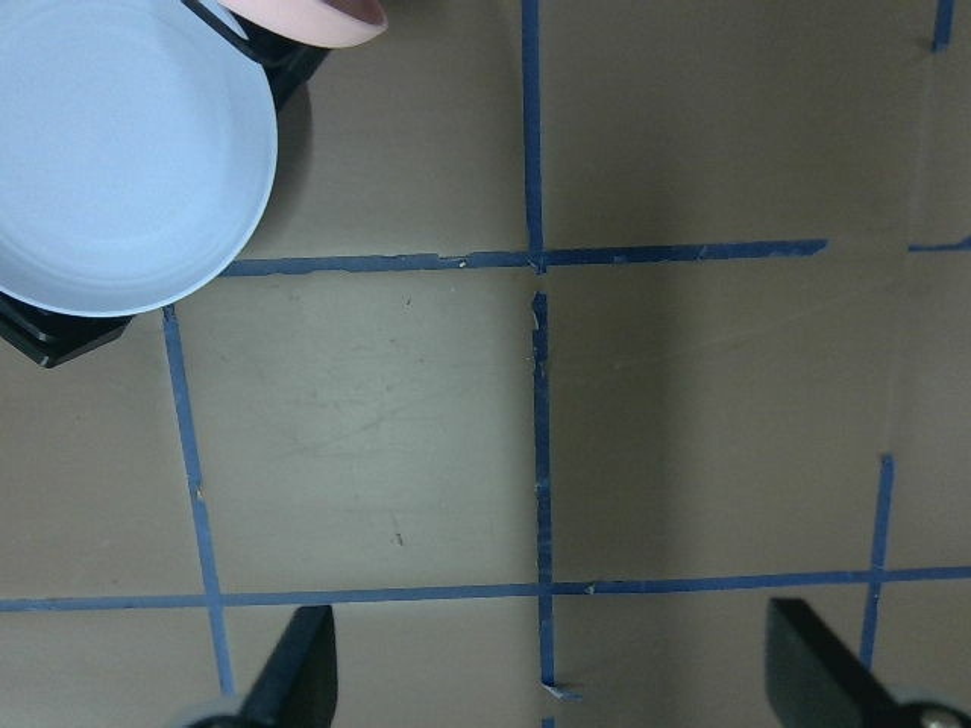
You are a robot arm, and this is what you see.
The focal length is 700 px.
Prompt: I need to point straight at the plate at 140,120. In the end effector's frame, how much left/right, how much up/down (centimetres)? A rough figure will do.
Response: 22 to the left, then 17 up

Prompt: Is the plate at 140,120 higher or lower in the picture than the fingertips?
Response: higher

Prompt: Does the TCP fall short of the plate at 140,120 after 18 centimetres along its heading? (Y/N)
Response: Y

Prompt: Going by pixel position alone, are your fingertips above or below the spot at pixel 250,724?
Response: above

